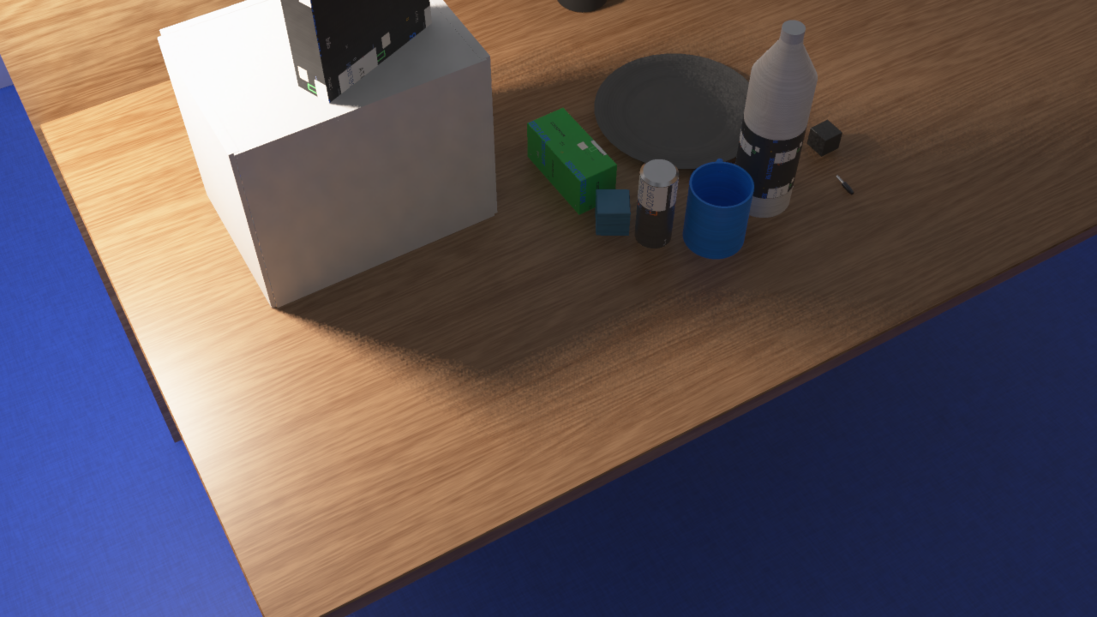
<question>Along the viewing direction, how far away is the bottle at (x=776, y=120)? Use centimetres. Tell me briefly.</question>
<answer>About 162 cm.</answer>
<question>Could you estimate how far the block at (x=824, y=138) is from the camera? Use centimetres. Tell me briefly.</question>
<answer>Roughly 183 cm.</answer>
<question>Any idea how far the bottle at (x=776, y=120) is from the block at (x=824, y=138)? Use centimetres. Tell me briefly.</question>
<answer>About 23 cm apart.</answer>
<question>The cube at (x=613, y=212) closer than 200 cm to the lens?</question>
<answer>yep</answer>
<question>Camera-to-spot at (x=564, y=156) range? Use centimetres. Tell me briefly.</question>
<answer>Maybe 175 cm.</answer>
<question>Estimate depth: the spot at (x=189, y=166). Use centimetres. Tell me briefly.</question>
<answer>The camera is 183 cm from the spot at (x=189, y=166).</answer>
